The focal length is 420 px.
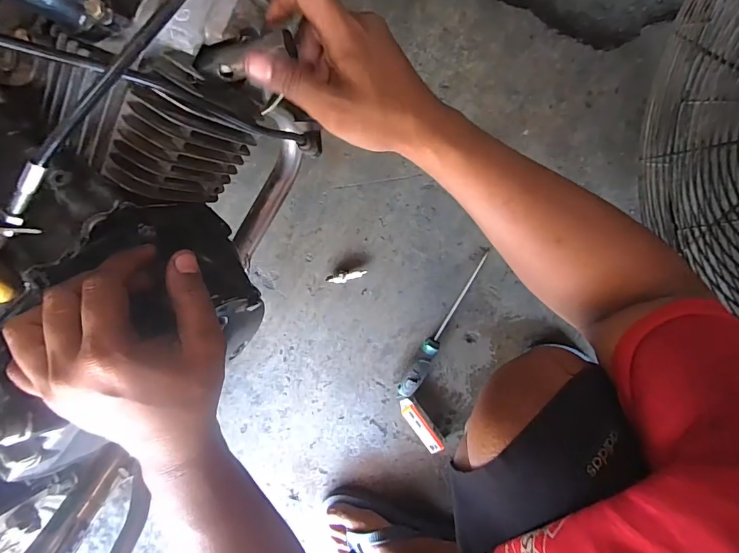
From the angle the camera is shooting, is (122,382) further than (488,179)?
No

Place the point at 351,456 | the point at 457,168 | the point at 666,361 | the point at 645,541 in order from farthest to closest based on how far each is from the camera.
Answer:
1. the point at 351,456
2. the point at 457,168
3. the point at 666,361
4. the point at 645,541

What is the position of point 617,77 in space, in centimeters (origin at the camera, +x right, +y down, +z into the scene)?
(32.6, -26.1, 52.5)

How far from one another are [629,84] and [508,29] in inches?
6.84

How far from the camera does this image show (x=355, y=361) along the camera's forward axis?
638 millimetres

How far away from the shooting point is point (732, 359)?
213 millimetres

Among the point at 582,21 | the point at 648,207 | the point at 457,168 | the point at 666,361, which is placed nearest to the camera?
the point at 666,361

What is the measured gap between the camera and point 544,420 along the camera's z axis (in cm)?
23.2

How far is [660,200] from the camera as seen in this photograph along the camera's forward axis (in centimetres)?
42.7

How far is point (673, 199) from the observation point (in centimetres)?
41.0

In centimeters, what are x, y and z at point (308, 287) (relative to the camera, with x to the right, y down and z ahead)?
(-9.1, 1.7, 63.7)

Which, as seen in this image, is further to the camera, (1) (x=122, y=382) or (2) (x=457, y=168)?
(2) (x=457, y=168)

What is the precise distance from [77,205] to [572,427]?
0.342 meters

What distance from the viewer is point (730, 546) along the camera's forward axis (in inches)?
5.80

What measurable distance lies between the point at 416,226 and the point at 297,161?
0.198 meters

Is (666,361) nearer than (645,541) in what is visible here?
No

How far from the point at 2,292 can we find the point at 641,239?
1.303ft

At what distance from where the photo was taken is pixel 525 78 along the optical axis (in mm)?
543

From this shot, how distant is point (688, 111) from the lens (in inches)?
15.03

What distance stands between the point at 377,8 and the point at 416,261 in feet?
1.159

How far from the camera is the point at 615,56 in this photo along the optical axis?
523mm

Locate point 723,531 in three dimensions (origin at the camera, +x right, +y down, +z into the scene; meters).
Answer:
(0.133, 0.096, 0.151)

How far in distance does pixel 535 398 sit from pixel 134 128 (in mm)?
310
